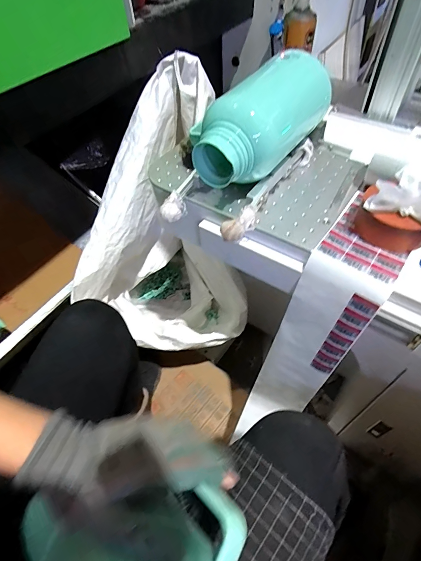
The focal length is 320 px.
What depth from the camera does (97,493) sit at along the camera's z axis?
10.10 inches

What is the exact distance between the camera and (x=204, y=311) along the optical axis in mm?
985

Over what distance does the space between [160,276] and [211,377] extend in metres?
0.464

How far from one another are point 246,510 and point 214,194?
424 millimetres

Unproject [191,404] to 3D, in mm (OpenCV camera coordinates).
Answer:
(-50, 333, 866)

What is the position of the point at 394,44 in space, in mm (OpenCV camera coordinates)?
(326, -419, 572)

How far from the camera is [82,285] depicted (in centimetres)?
77.8

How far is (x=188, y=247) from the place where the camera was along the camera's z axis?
37.44 inches

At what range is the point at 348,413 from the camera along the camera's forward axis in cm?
69.4

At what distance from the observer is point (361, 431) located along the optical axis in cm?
69.7

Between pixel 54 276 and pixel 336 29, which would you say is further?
pixel 336 29

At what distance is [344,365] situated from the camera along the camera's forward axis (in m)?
0.956

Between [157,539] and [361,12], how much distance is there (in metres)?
1.977

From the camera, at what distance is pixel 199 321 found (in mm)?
974

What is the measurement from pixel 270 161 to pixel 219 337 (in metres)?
0.438

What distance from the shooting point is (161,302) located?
1138 mm

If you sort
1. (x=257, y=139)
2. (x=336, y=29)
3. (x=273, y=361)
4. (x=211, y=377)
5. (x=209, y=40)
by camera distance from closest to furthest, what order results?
(x=257, y=139) < (x=273, y=361) < (x=211, y=377) < (x=209, y=40) < (x=336, y=29)

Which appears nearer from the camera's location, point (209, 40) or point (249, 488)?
point (249, 488)

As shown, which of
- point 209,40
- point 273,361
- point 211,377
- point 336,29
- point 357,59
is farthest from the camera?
point 357,59

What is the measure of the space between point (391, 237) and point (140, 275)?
789 millimetres

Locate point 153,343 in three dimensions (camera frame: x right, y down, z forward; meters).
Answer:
(-0.138, 0.151, 0.774)

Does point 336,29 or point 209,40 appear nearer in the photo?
point 209,40

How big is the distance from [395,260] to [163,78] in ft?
2.315
